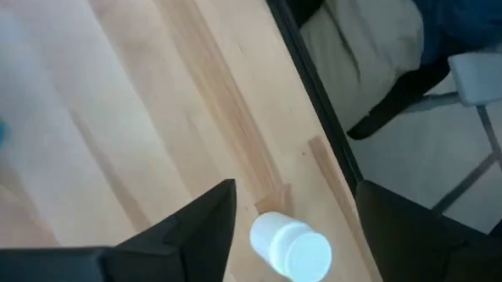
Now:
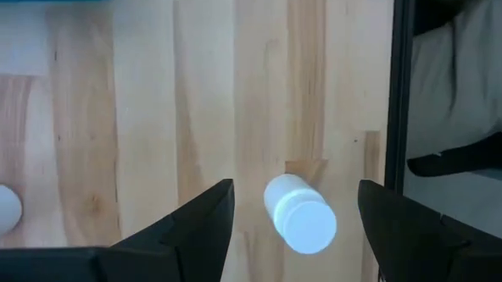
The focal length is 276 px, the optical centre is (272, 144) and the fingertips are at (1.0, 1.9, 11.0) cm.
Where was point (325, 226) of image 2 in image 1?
[321, 250]
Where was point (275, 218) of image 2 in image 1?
[275, 264]
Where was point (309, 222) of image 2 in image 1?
[307, 254]
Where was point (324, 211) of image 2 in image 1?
[318, 239]
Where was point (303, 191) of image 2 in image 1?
[288, 228]
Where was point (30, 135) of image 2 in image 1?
out of view
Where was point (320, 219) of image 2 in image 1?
[316, 248]
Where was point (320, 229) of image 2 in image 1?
[319, 255]
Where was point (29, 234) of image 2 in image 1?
out of view
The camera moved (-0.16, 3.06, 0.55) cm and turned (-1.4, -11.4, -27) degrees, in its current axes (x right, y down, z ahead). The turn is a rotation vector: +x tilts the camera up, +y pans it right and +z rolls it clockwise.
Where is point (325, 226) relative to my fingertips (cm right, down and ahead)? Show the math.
Same point in image 1: (321, 250)
Lens distortion: small
With the camera's turn undone = (321, 250) rotated by (1.4, 11.4, 27) degrees = (323, 270)
Shift in y = 270 - 226 = 44 px
Pixels from centre = 270 - 144 = 126 px
Depth = (focal length * move down - pixels from centre * move ahead) / shift = (276 * 3.06 - 126 * 0.55) / 44 = (844.56 - 69.3) / 44 = 775.26 / 44 = 17.6 cm
Right of the camera = (x - centre x) * depth / focal length = (325 - 272) * 17.6 / 276 = 3.4 cm
Down from the camera = (y - centre y) * depth / focal length = (226 - 144) * 17.6 / 276 = 5.2 cm
Offset = (right, down, depth) - fingertips = (3.4, 5.2, 17.6) - (1.0, 1.9, 11.0) = (2.4, 3.3, 6.6) cm
Would closing now pinch that exact spot? no
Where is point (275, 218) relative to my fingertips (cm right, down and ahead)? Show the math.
Same point in image 1: (275, 264)
Lens distortion: small
With the camera's turn undone = (275, 264) rotated by (1.4, 11.4, 27) degrees = (275, 258)
Shift in y = 258 - 218 = 40 px
Pixels from centre = 258 - 144 = 114 px
Depth = (focal length * move down - pixels from centre * move ahead) / shift = (276 * 3.06 - 114 * 0.55) / 40 = (844.56 - 62.7) / 40 = 781.86 / 40 = 19.5 cm
Right of the camera = (x - centre x) * depth / focal length = (275 - 272) * 19.5 / 276 = 0.2 cm
Down from the camera = (y - centre y) * depth / focal length = (218 - 144) * 19.5 / 276 = 5.2 cm
Offset = (right, down, depth) - fingertips = (0.2, 5.2, 19.5) - (1.0, 1.9, 11.0) = (-0.8, 3.3, 8.5) cm
Would closing now pinch that exact spot? no
